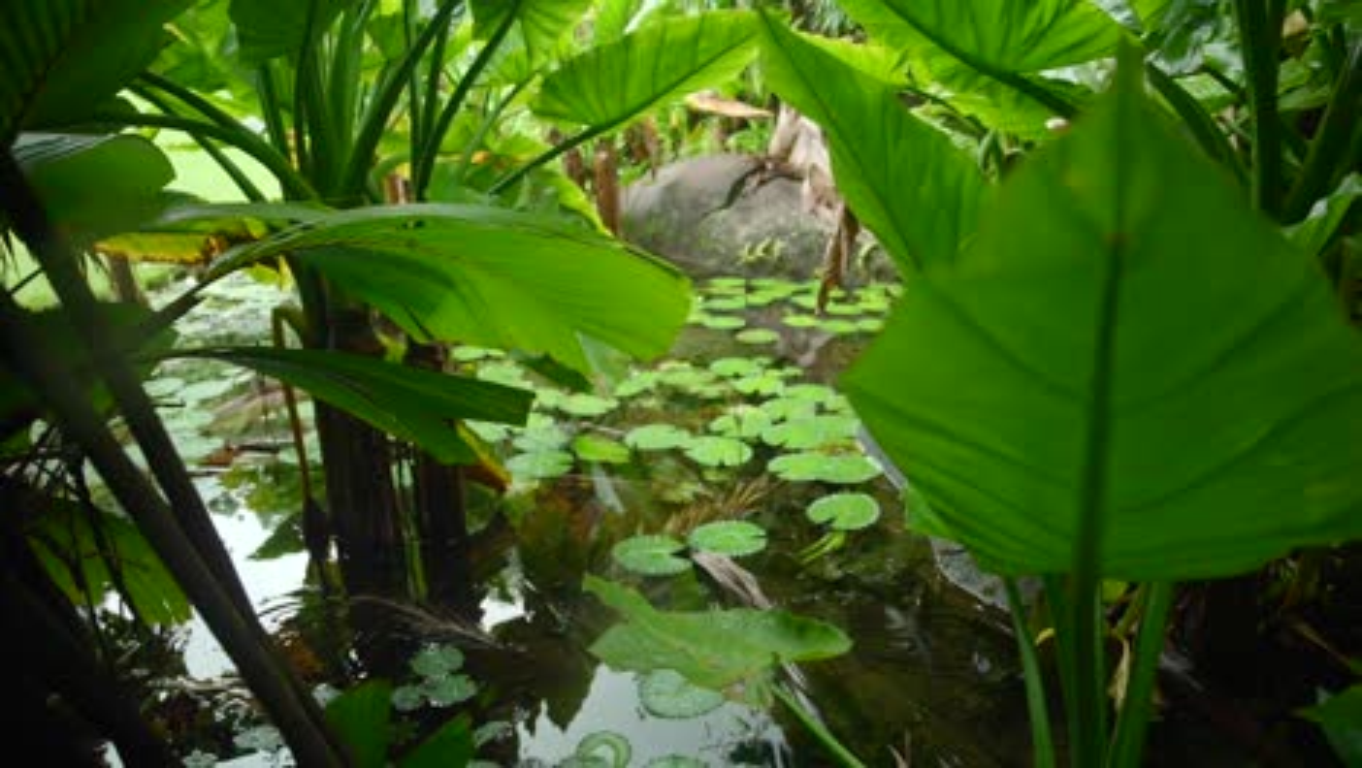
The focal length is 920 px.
how far away is the slender stalk at x=228, y=138 from the camera in this shot
Measure in m. Leave out the unit.
1.64
Need the camera-distance difference: the elephant ear leaf at x=647, y=68 minus the large green leaf at x=490, y=280. Measure in m. Leave out the unit.
0.97
What is the distance between the camera and the spot at pixel x=82, y=210? Measure in m. Leave out the unit.
0.98
